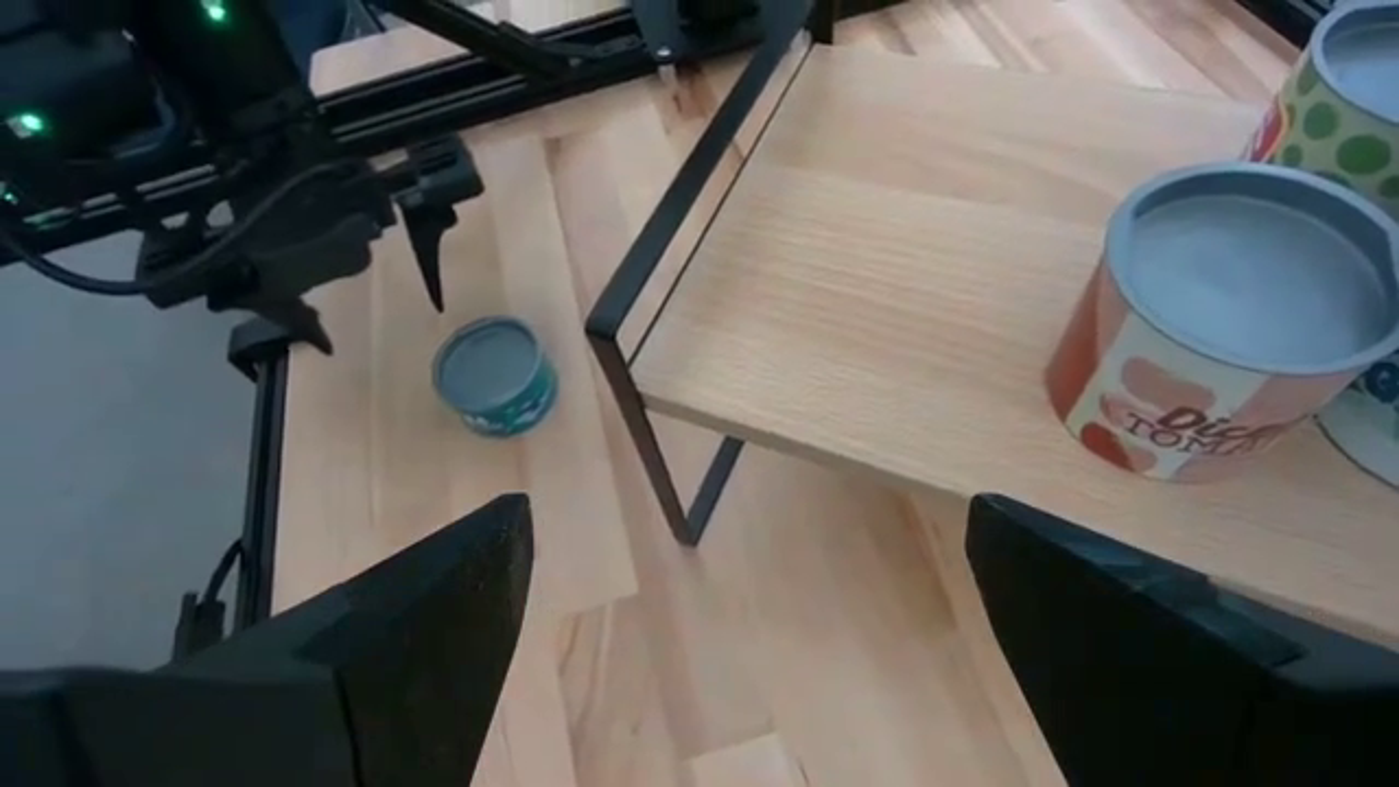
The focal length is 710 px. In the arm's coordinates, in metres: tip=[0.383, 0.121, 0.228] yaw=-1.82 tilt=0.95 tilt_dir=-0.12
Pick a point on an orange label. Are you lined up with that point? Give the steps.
Orange label: at (1179, 407)
Going straight down, the gripper lands at: (810, 738)
Offset right in the picture ≈ 0.099 m
Offset up in the picture ≈ 0.048 m
Picture right, in the arm's axes = (cos(yaw), sin(yaw)) = (cos(-1.82), sin(-1.82)) = (-0.247, -0.969)
Picture up, in the arm's axes = (-sin(yaw), cos(yaw)) = (0.969, -0.247)
Move = offset right × picture right + offset up × picture up = 0.099 × (-0.247, -0.969) + 0.048 × (0.969, -0.247) = (0.022, -0.108) m
Target = tip + move = (0.383, 0.121) + (0.022, -0.108) = (0.405, 0.013) m
Length of the move = √(0.022² + (-0.108)²) = 0.110 m
Lined up (within 0.02 m)? 0.110 ≥ 0.02, so no
